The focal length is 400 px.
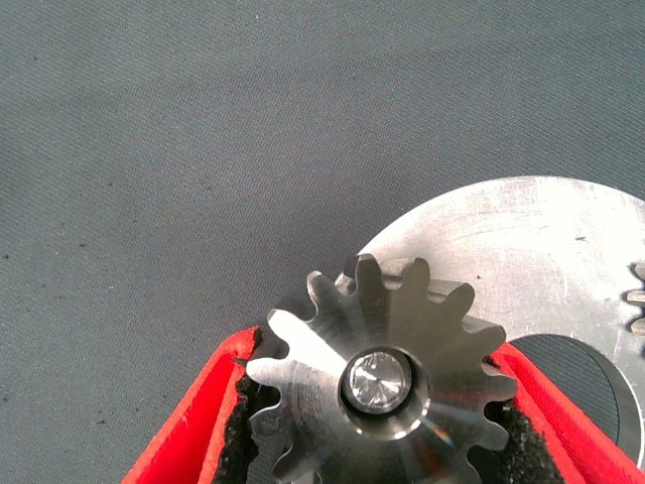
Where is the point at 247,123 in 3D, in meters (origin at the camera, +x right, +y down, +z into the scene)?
(-0.024, -0.036, 0.116)

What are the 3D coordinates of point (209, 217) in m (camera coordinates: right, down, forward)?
(-0.035, -0.009, 0.114)

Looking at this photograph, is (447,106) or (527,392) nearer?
(527,392)

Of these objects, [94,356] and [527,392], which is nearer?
[527,392]

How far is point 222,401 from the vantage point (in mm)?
74

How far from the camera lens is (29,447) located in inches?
4.26

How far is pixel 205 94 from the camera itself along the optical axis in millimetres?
116

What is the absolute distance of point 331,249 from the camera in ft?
0.38

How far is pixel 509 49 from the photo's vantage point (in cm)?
12.2

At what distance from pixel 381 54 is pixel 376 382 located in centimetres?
9.6

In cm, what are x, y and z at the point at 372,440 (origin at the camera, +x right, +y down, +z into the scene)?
(0.8, 3.4, 6.9)

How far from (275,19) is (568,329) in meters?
0.12

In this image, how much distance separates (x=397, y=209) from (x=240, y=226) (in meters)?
0.05

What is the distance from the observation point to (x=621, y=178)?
4.74 inches

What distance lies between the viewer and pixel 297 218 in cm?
11.5

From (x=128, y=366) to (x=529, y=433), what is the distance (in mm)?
101

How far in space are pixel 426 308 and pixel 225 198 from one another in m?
0.07

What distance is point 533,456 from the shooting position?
0.214ft

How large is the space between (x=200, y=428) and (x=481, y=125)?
0.11 m

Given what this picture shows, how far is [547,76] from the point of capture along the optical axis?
122 mm

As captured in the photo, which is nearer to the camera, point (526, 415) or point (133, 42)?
point (526, 415)
